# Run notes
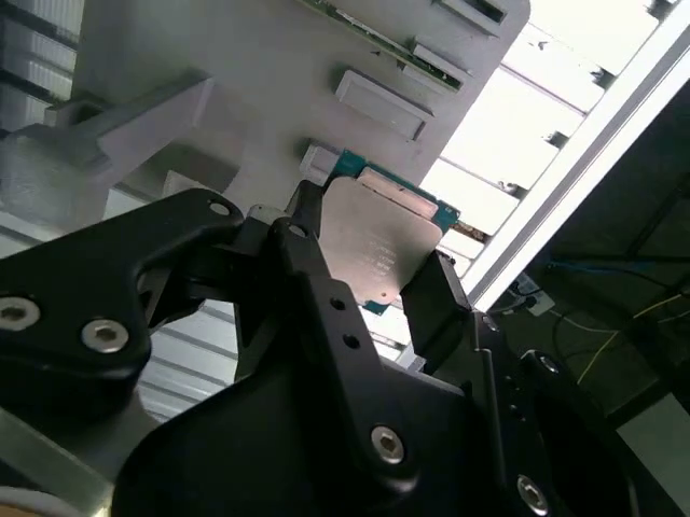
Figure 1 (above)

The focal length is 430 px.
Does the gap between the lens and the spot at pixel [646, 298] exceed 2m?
no
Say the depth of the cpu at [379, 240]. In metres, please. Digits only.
0.149
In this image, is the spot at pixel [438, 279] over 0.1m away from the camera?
yes
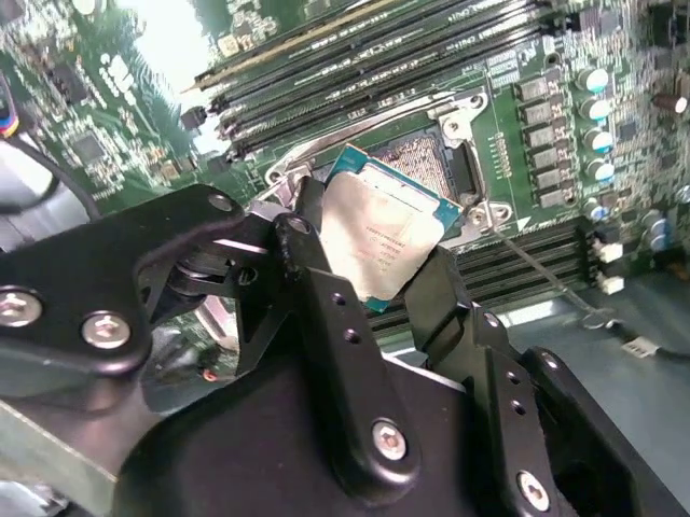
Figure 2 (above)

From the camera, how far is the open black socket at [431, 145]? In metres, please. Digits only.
0.187
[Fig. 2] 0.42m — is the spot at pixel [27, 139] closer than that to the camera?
yes
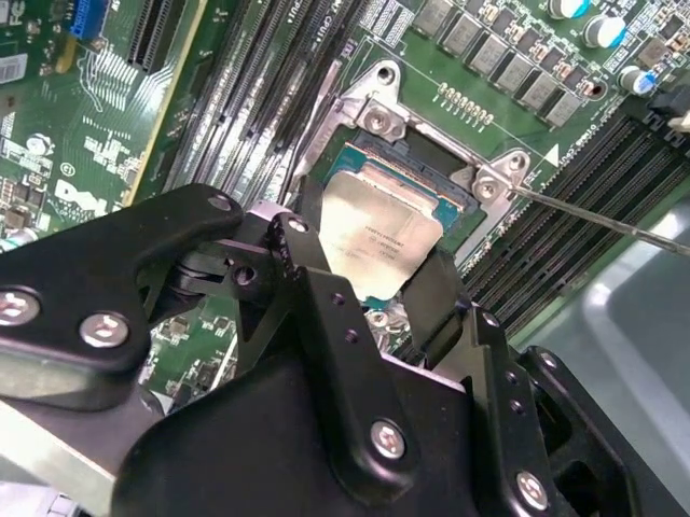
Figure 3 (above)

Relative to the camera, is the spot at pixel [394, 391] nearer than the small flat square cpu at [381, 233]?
yes
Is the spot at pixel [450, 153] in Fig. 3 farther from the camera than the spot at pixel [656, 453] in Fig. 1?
no
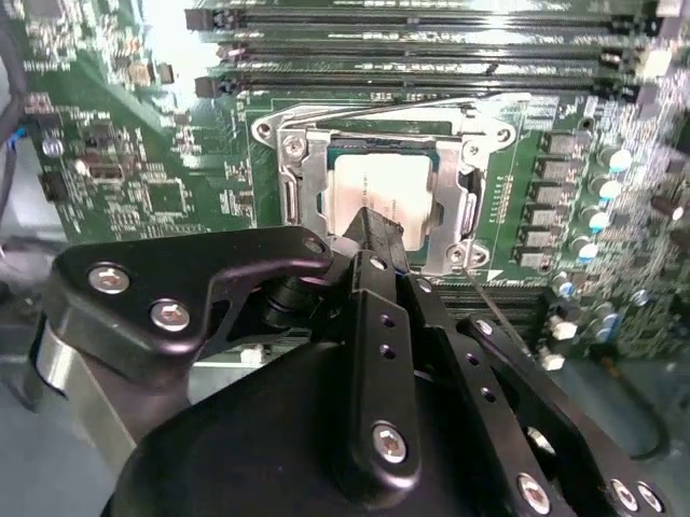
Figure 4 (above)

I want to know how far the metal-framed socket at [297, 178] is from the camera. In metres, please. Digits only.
0.178
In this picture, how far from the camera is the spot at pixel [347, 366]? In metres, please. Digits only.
0.081
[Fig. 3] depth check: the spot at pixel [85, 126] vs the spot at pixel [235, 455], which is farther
spot at pixel [85, 126]
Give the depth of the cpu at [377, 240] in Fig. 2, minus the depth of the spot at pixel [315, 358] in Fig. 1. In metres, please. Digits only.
0.074
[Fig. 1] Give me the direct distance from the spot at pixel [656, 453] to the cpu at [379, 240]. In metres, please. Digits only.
1.829
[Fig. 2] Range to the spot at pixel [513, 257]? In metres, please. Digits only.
0.219
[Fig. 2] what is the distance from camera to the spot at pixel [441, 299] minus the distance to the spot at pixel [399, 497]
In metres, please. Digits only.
0.076
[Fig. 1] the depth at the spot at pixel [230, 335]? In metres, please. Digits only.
0.366
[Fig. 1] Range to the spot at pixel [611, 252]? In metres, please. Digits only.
1.186
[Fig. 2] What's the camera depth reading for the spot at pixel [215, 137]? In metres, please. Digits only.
0.174
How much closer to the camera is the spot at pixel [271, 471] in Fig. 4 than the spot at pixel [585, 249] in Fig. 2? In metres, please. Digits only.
0.145
